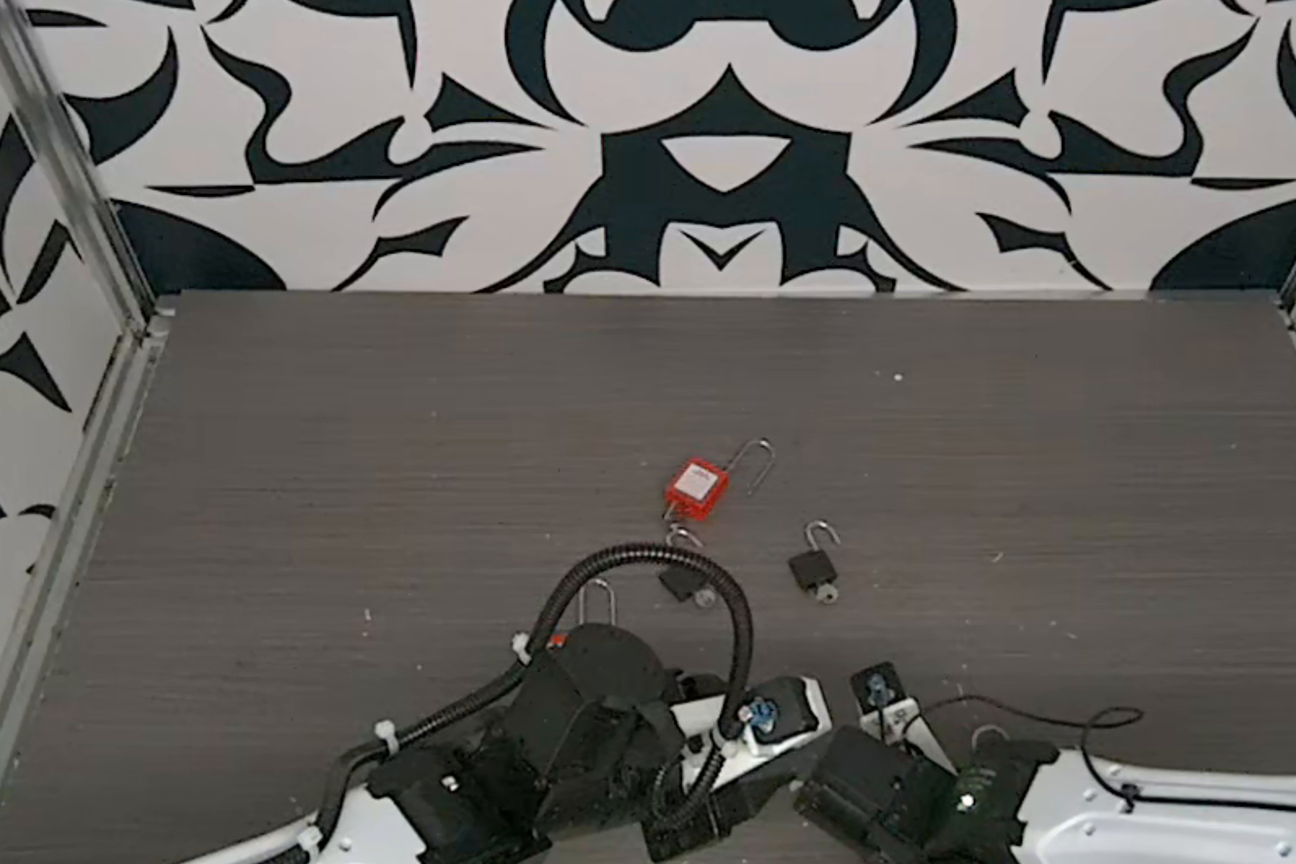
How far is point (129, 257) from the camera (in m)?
1.240
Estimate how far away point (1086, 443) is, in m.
1.138
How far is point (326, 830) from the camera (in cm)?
54.6
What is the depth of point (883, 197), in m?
1.207
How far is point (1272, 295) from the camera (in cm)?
128.6
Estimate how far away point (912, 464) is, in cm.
113.6
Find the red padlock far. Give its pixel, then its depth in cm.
(694, 488), 107.7 cm
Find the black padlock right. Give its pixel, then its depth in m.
(814, 568), 1.044 m
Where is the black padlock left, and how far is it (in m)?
(687, 578), 1.033 m
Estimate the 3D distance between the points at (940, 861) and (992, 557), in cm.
44.1
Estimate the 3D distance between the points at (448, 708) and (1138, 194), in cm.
87.8
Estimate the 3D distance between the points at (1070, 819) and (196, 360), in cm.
96.4
